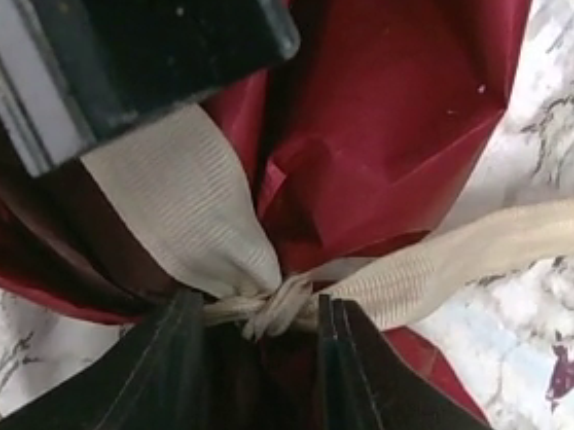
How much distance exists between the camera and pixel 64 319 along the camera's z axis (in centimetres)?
18.1

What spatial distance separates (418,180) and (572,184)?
77 millimetres

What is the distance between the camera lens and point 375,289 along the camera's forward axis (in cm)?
16.2

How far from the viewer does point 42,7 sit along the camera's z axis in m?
0.042

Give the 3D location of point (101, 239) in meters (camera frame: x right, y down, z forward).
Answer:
(-0.035, 0.005, 0.153)

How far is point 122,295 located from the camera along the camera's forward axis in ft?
0.510

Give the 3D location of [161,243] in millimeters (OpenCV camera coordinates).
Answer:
(-22, 5, 142)

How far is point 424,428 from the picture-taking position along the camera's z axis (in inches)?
3.32

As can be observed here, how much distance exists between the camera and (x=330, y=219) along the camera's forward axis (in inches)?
5.67

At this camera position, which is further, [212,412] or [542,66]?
[542,66]

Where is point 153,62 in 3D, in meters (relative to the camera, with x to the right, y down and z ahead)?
(-0.007, -0.008, 0.045)

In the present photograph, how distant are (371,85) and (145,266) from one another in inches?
2.08

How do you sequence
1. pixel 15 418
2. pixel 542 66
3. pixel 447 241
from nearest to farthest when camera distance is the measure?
pixel 15 418
pixel 447 241
pixel 542 66

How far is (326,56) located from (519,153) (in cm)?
7.4

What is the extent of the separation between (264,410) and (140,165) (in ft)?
0.162

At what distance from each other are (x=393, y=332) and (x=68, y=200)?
0.073 metres

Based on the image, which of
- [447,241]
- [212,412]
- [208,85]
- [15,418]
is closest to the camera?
[208,85]

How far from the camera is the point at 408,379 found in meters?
0.100

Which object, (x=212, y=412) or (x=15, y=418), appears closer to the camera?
(x=15, y=418)

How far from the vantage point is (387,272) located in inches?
6.34

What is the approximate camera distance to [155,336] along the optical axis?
0.383ft

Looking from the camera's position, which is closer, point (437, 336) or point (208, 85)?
point (208, 85)

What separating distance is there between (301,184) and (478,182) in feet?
0.223
